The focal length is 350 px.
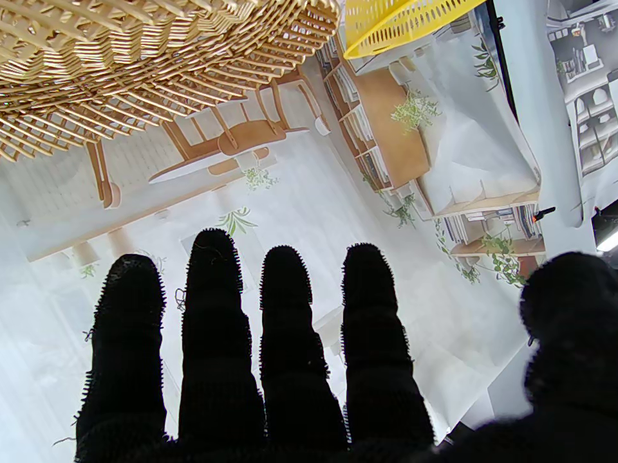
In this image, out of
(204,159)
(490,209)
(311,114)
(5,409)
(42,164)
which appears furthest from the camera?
(490,209)

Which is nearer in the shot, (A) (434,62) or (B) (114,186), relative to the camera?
(B) (114,186)

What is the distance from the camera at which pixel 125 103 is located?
338 mm

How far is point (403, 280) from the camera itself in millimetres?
968

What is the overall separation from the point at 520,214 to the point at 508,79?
46.4cm

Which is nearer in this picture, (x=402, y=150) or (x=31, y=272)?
(x=31, y=272)

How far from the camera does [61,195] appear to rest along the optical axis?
1.941 ft

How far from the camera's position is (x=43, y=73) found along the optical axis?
28.2 cm

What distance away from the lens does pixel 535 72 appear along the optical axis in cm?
160.0

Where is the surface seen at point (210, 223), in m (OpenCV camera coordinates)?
(-0.197, -0.016, 0.697)

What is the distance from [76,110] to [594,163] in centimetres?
268.1

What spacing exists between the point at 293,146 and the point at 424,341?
25.11 inches

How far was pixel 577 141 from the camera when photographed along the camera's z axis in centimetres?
206.4

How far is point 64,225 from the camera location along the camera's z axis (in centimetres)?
58.7

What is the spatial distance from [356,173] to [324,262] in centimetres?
29.4

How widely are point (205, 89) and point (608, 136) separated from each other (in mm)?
2721

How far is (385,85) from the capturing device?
1079 mm

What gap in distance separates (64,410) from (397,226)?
2.777 feet

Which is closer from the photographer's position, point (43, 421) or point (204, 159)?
point (43, 421)

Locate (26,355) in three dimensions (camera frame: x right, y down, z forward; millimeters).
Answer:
(-448, 197, 538)

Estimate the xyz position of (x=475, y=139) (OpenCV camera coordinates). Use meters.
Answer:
(0.555, -0.309, 1.195)

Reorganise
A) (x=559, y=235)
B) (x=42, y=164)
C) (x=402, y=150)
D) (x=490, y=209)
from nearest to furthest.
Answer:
(x=42, y=164), (x=402, y=150), (x=490, y=209), (x=559, y=235)

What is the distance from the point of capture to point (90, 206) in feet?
2.003
